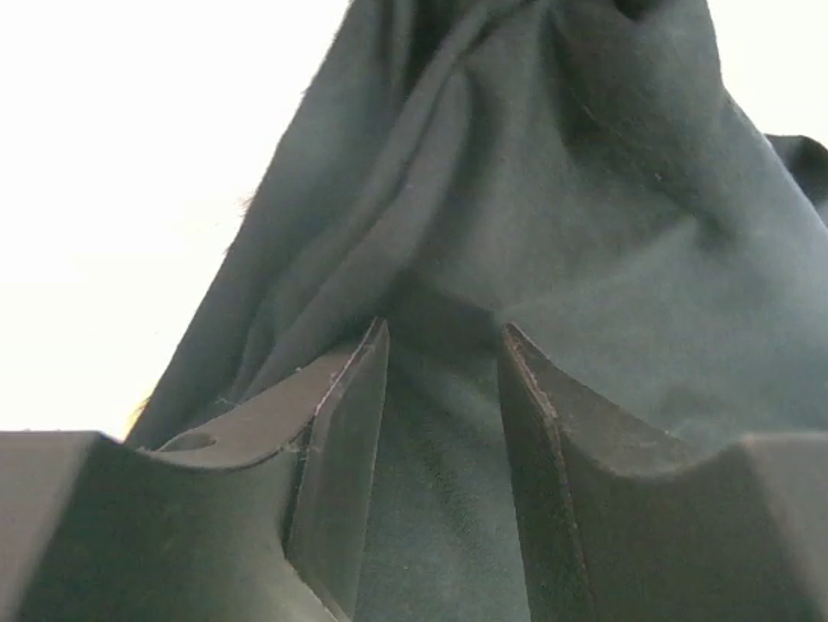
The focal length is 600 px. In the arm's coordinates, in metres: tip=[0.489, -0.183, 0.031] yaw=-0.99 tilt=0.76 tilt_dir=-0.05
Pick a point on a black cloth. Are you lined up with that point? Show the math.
Black cloth: at (517, 143)
Where the gripper would land if it went straight down: (421, 325)
Error right in the image ~ 0.027 m
Error up in the image ~ 0.046 m
Image right, in the arm's axes = (cos(yaw), sin(yaw)) = (cos(-0.99), sin(-0.99)) = (0.549, -0.836)
Image up, in the arm's axes = (-sin(yaw), cos(yaw)) = (0.836, 0.549)
Move = error right * image right + error up * image up = 0.027 * (0.549, -0.836) + 0.046 * (0.836, 0.549) = (0.053, 0.003) m
Goal = tip + move = (0.489, -0.183) + (0.053, 0.003) = (0.542, -0.180) m
Distance to move = sqrt(0.053**2 + 0.003**2) = 0.053 m
Lined up (within 0.02 m)? 0.053 >= 0.02, so no
